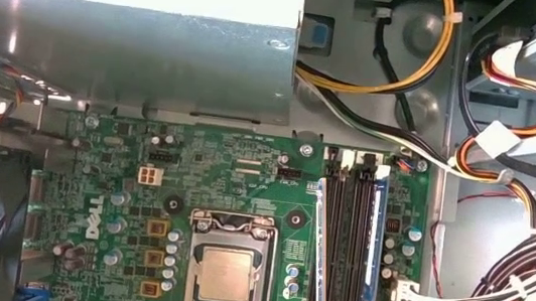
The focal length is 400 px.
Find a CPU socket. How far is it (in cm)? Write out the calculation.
Position in the image: (234, 246)
Opposite edges: (189, 268), (272, 277)
Apparent size = sqrt((272 - 189)**2 + (277 - 268)**2) = 83 px
Physical size ~ 5.0 cm
Depth = focal length * physical size / apparent size = 400 * 5.0 / 83 = 24.1 cm
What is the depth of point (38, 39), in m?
0.14
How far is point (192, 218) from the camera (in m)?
0.24
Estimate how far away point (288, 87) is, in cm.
16.6
